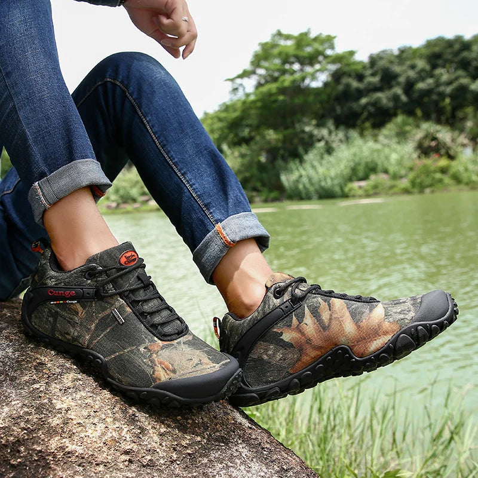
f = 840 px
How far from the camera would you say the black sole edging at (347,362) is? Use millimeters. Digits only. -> 1026
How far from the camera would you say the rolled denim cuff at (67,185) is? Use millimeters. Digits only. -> 989
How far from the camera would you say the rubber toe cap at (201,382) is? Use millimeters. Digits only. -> 951
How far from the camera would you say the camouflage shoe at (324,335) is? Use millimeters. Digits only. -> 1029
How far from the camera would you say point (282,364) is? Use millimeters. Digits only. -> 1040
